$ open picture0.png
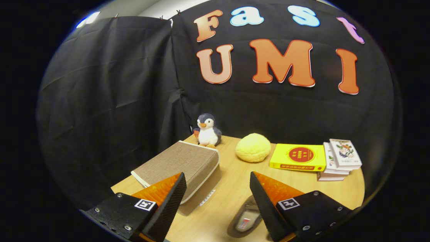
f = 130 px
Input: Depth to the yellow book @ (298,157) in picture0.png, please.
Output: 47.7 cm
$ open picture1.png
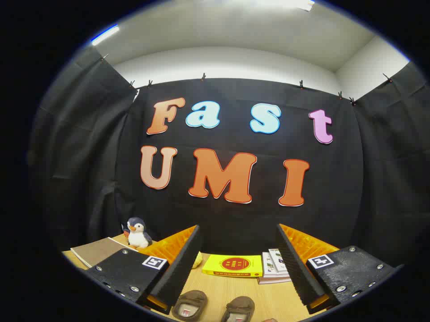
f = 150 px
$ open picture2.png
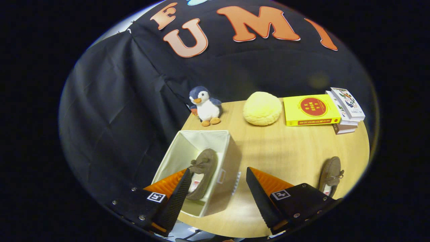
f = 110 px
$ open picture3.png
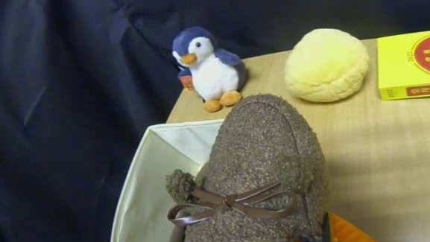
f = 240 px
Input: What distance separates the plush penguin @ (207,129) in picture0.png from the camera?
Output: 72.2 cm
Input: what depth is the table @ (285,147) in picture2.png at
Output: 34.9 cm
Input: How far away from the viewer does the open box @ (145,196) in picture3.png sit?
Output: 39.3 cm
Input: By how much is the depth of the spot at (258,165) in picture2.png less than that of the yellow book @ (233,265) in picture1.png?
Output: 15.3 cm
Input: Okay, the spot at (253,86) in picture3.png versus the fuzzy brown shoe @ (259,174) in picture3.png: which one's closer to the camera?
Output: the fuzzy brown shoe @ (259,174) in picture3.png
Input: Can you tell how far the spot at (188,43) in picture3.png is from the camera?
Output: 52.2 cm
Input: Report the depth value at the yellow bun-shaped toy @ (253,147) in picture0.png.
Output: 55.6 cm
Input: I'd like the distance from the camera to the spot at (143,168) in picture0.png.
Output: 35.9 cm
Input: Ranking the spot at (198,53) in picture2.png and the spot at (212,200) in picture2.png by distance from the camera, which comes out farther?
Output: the spot at (198,53) in picture2.png
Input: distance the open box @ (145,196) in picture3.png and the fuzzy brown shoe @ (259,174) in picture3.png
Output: 31.8 cm
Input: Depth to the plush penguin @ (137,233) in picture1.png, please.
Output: 61.0 cm
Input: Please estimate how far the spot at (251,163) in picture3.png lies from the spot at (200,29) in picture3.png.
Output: 48.4 cm
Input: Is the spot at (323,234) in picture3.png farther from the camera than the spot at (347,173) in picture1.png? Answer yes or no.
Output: no
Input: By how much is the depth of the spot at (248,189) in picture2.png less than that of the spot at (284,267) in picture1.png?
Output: 11.3 cm
